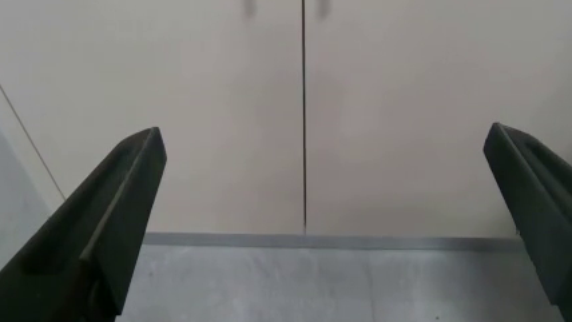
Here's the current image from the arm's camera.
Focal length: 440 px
Where along the depth axis is the surface at (241, 50), counting from the camera (centimeters)?
About 55.7 centimetres.

Camera-to-cabinet doors @ (302, 72) range (centimeters)?
About 57.9 centimetres.

Compute the depth of the surface at (540, 126) in camera coordinates. Answer in centimeters.
About 61.5 centimetres.

